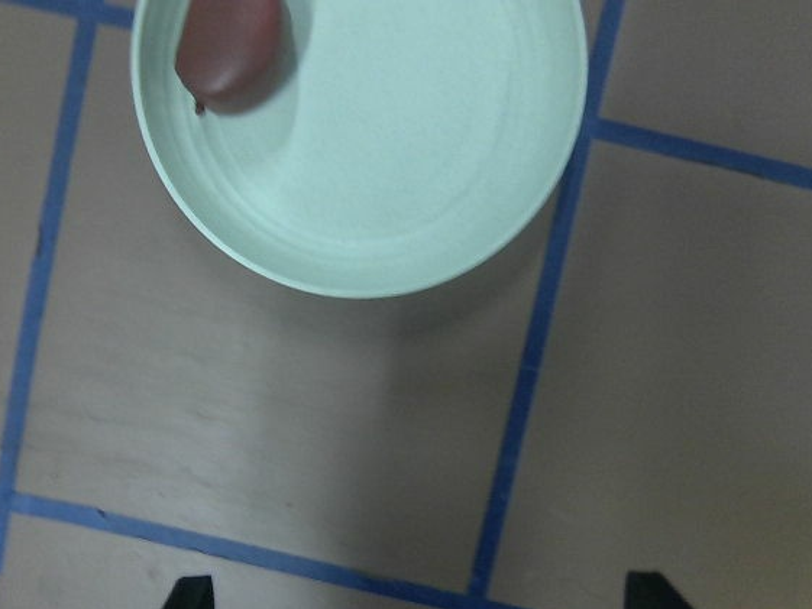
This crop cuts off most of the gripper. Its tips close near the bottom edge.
Approach-axis distance from fingertips to the pale green plate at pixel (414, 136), please. Report lengths in cm. Number only.
17.0
Up or down, in the image from the gripper's camera, to point the fingers at the pale green plate?
up
